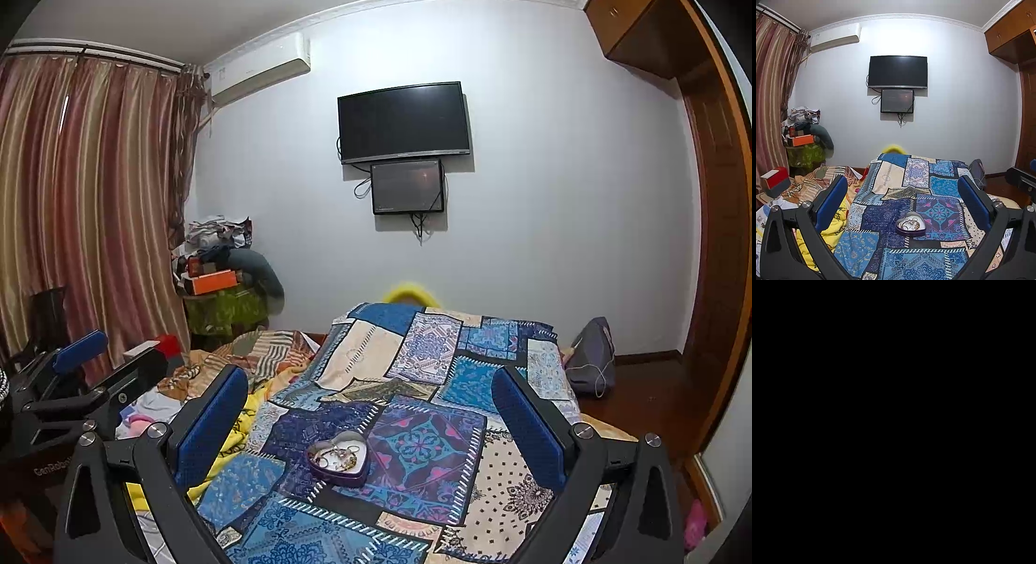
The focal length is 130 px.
Measure how much further back the smaller screen at pixel (x=897, y=101) is relative to the heart-shaped tin at pixel (x=910, y=224). (Unit: m) Leave out the unit. 1.15
Estimate the camera's range to the white air conditioner at pixel (x=835, y=39). (Unit: m) Leave out the unit. 1.31
quick q: the point at (x=994, y=180) under 2.6 m from the cam? Answer yes or no. Yes
Taking depth into account, what's the distance between the point at (x=981, y=56) and the dark television at pixel (x=897, y=72)? (Unit: m) Leave out the unit. 1.32
